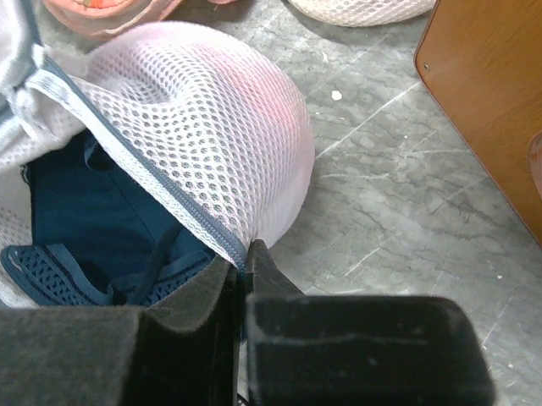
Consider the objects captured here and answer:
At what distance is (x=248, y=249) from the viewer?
126 millimetres

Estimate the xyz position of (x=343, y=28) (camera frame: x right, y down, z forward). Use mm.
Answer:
(51, -123, 259)

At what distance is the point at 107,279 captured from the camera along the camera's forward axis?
20.4 centimetres

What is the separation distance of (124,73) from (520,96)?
0.17 metres

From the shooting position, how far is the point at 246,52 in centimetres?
17.5

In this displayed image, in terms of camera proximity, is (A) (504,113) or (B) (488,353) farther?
(B) (488,353)

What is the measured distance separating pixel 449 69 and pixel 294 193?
0.373 ft

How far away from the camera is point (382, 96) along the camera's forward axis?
253 mm

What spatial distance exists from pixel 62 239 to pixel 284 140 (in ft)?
0.45

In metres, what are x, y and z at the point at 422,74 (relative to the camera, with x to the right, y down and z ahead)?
(0.099, -0.084, 0.242)

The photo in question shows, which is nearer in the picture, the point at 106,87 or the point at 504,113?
the point at 106,87

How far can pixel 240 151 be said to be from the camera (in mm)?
139

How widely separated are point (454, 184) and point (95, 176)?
0.23 metres

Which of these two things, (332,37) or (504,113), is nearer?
(504,113)

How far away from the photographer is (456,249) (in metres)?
0.24

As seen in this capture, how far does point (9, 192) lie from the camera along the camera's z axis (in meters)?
0.19

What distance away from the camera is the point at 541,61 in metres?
0.13
